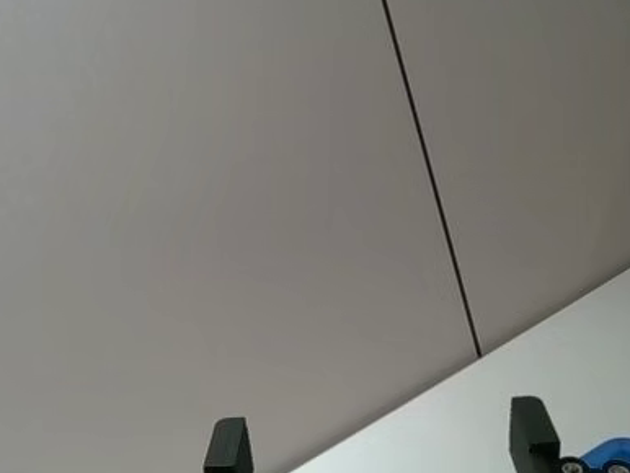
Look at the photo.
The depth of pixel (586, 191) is 24.5 in.
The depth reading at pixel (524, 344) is 23.3 in.
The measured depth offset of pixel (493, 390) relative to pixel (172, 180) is 3.3 in.
